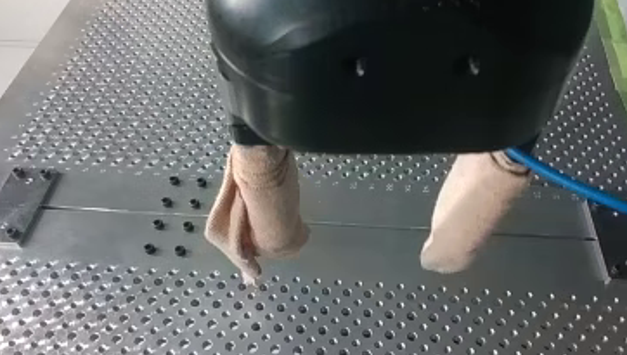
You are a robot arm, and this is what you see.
[request] So how far away from us is pixel (28,77) in this picture? I need it in millimetres.
[reply] 718 mm
[request] How much more depth does pixel (134,63) have than pixel (430,196)? I need it in millimetres.
[reply] 170 mm
[request] Depth to pixel (54,210), please. I need it in millimetres.
[reply] 568 mm
[request] Range to pixel (316,288)? I need it in millimetres.
[reply] 494 mm
[request] How far into the scene is pixel (390,231), counting from the camera? I need it in millimetres.
[reply] 536 mm
[request] How far away does pixel (402,338) sit from the point where this was shot? I need it in millimetres.
[reply] 458 mm
[request] What is the distance between pixel (134,63) and pixel (390,231), measured point to point? I need it in millimetres.
[reply] 431 mm
